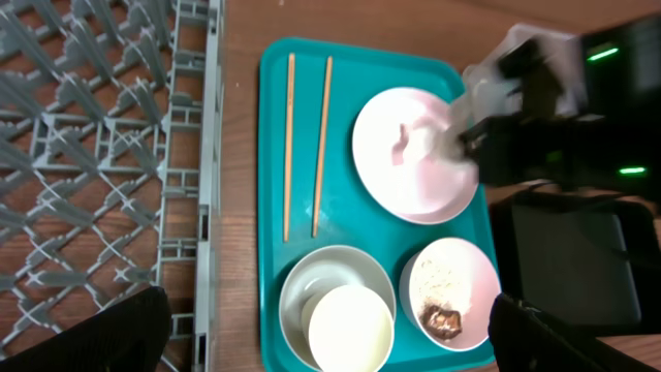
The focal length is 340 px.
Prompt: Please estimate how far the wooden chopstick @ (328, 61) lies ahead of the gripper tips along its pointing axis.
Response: 0.406 metres.

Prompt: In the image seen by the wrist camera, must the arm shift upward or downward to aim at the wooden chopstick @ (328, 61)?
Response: Up.

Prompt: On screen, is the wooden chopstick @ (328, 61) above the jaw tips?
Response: Yes.

